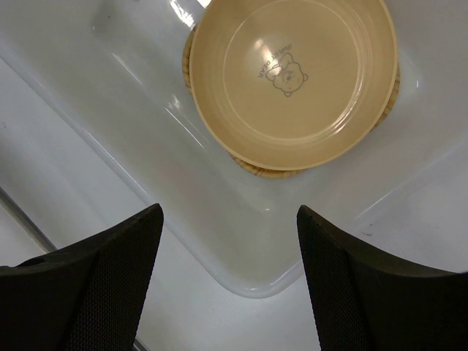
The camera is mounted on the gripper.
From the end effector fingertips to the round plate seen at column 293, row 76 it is 20.3 centimeters.
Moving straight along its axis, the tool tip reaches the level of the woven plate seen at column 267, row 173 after 13.0 centimeters.
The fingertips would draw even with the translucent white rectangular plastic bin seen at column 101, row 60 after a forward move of 24.2 centimeters.
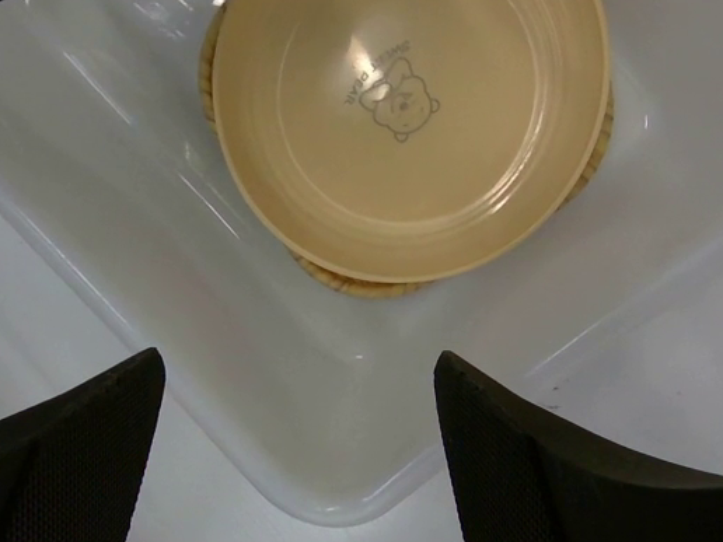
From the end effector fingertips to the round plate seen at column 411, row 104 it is 20.2 centimeters.
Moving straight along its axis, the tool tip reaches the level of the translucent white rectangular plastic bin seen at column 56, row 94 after 21.9 centimeters.
